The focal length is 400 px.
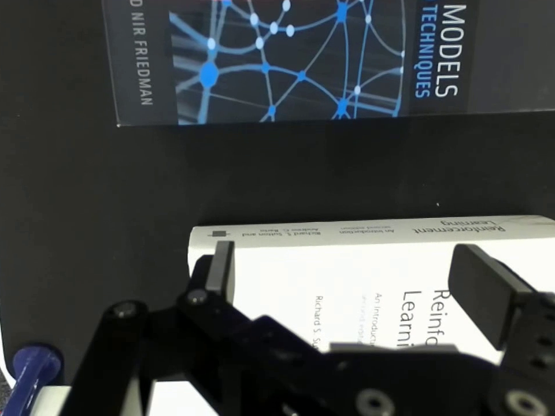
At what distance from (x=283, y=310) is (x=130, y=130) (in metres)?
0.140

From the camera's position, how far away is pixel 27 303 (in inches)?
10.03

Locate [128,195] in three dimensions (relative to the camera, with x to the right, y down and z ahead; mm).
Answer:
(-92, -8, 242)

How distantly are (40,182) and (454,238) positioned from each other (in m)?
0.249

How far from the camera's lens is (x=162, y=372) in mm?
109

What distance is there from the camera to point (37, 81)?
21.7cm

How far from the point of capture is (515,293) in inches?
4.72

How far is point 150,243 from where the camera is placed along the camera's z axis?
0.253 m

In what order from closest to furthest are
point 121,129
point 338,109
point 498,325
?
point 498,325 → point 338,109 → point 121,129

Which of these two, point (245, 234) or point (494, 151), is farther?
point (494, 151)

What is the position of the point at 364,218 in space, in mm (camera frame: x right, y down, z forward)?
(58, 7, 266)

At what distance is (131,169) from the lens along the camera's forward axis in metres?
0.237

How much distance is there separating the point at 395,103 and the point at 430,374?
145 millimetres

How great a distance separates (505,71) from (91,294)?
273 millimetres

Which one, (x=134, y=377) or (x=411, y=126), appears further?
(x=411, y=126)

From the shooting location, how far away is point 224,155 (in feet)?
0.794

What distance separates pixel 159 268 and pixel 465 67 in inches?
8.28

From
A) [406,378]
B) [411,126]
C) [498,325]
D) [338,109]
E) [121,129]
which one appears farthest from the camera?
[411,126]

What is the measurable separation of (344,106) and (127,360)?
0.150 metres

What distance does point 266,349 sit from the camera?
0.287 feet

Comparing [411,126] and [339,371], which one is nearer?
[339,371]

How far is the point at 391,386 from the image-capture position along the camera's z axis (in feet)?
0.255

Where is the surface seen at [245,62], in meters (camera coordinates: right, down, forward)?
(-0.015, -0.067, 0.182)
